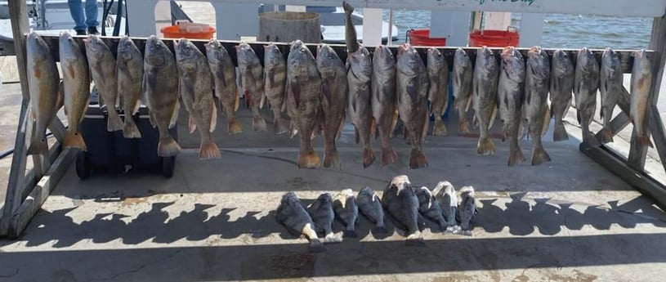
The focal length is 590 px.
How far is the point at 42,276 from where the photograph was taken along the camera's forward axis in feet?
11.7

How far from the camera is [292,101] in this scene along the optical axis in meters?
3.64

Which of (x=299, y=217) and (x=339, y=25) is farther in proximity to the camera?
(x=339, y=25)

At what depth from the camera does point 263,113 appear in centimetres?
762

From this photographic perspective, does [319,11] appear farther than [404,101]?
Yes

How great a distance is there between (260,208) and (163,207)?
745mm

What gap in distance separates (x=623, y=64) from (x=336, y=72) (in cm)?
215

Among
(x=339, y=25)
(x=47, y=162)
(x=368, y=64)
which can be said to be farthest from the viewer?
(x=339, y=25)

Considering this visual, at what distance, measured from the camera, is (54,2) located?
13086mm

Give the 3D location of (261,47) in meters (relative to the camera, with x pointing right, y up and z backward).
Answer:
(-0.45, 0.60, -3.77)

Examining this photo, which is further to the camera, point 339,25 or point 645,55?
point 339,25

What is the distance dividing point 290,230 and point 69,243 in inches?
57.9

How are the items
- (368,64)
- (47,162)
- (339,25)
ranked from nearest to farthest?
(368,64)
(47,162)
(339,25)

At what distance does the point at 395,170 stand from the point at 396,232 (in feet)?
4.44

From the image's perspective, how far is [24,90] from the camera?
13.8ft

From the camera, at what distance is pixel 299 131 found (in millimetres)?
3762

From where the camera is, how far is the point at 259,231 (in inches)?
165

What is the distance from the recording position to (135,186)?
4.93m

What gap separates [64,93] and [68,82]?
0.38 ft

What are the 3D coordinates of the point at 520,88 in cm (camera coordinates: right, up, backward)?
(120, 34, -383)

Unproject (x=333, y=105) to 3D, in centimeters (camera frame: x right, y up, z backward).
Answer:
(1, 22, -371)

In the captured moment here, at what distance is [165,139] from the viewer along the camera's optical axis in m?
3.82

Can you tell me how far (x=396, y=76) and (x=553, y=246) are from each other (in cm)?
164
